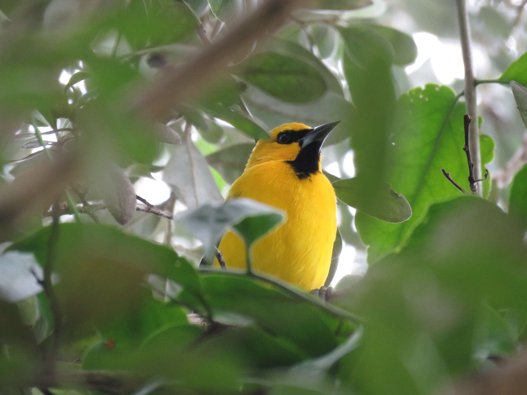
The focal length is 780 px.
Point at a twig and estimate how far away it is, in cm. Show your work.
Location: (50, 288)
Endpoints: (51, 370), (55, 201)
Size in the image = sqrt((55 - 51)^2 + (370 - 201)^2) = 169 px
Real size ≈ 8.0 cm
Depth = focal length * real size / size in the image = 780 * 8.0 / 169 = 36.9 cm
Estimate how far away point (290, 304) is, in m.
0.400
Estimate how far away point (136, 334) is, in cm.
42.6
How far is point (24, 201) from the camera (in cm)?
29.5
